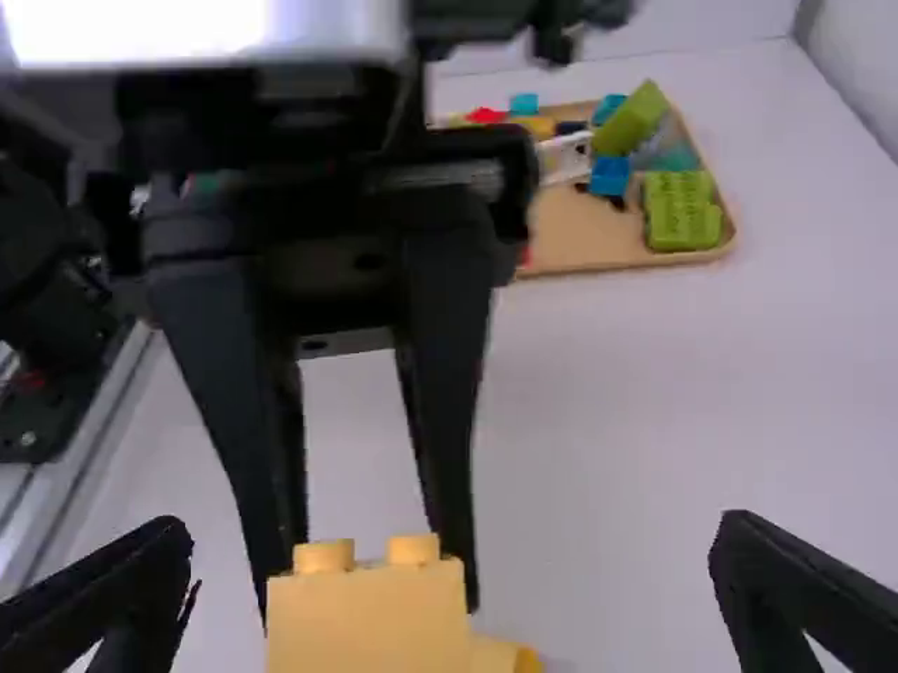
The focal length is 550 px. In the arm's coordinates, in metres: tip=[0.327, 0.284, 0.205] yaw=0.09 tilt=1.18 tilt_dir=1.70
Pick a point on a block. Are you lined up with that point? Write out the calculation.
Block: pixel (368, 623)
Going straight down, the gripper lands at: (456, 551)
Error right in the image ~ -0.015 m
Error up in the image ~ -0.012 m
Image right, in the arm's axes = (cos(yaw), sin(yaw)) = (cos(0.09), sin(0.09)) = (0.996, 0.090)
Image up, in the arm's axes = (-sin(yaw), cos(yaw)) = (-0.090, 0.996)
Move = error right * image right + error up * image up = -0.015 * (0.996, 0.090) + (-0.012) * (-0.090, 0.996) = (-0.014, -0.013) m
Target = tip + move = (0.327, 0.284) + (-0.014, -0.013) = (0.313, 0.271) m
Distance to move = sqrt((-0.014)**2 + (-0.013)**2) = 0.019 m
Lined up (within 0.02 m)? 0.019 < 0.02, so yes
